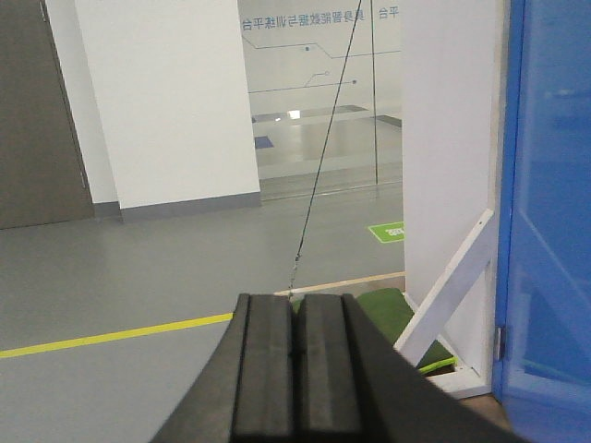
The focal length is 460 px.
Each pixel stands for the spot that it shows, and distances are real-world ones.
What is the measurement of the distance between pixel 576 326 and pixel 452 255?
0.484m

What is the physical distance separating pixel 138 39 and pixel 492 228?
8.331 feet

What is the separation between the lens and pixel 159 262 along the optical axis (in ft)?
8.286

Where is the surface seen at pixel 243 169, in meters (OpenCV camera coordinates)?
(-0.358, -0.258, 3.208)

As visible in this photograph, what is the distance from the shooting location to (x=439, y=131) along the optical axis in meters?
1.389

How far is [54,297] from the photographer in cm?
224.9

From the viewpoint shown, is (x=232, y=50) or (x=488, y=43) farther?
(x=232, y=50)

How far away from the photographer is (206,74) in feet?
9.849

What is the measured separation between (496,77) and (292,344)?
1.124m

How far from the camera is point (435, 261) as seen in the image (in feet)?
5.056

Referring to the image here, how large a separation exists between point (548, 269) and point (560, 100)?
1.189 feet

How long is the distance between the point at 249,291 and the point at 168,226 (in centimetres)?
108.3

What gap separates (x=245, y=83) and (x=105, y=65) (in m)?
0.880

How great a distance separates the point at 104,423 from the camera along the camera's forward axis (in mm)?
1401

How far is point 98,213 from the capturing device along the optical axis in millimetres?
3401

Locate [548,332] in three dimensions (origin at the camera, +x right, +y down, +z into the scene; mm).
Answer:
(568, 285, 1032)

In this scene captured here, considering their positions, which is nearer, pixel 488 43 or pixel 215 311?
pixel 488 43

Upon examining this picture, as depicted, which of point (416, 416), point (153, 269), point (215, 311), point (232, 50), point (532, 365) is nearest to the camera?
point (416, 416)

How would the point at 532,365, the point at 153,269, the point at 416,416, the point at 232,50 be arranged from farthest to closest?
the point at 232,50 → the point at 153,269 → the point at 532,365 → the point at 416,416

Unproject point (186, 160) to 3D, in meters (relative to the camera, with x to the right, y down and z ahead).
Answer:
(-0.741, -0.315, 3.137)

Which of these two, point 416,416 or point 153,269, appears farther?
point 153,269

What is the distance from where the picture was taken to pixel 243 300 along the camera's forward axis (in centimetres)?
12.1

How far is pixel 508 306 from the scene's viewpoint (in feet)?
3.895
